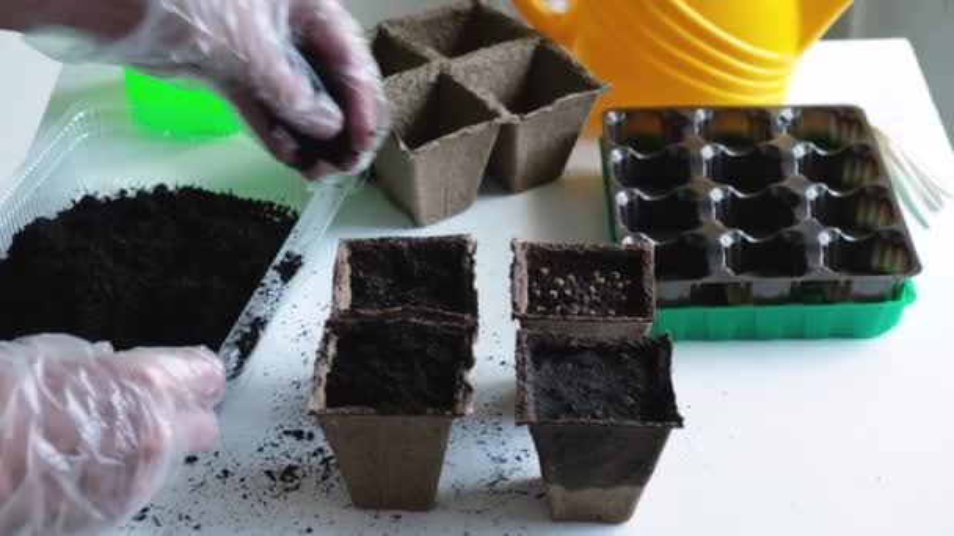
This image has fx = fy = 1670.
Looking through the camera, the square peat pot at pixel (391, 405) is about 70.1 centimetres away.
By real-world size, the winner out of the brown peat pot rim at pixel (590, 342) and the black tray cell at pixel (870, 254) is the brown peat pot rim.
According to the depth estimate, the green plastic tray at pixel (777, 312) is 79.4 centimetres from the camera.
